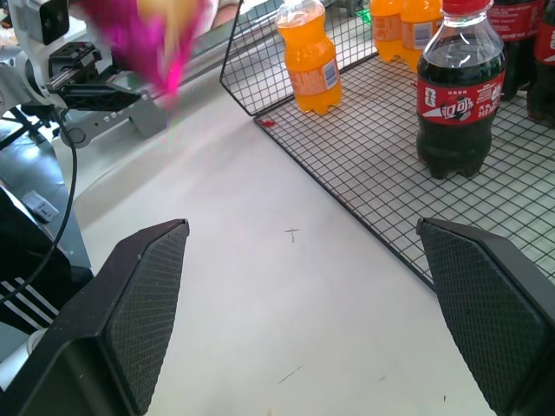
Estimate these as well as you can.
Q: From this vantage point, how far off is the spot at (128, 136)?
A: About 564 millimeters from the camera.
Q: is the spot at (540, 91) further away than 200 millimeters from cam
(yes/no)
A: Yes
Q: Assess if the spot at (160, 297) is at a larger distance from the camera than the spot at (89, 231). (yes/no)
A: No
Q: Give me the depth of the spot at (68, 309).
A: The spot at (68, 309) sits about 59 millimeters away.
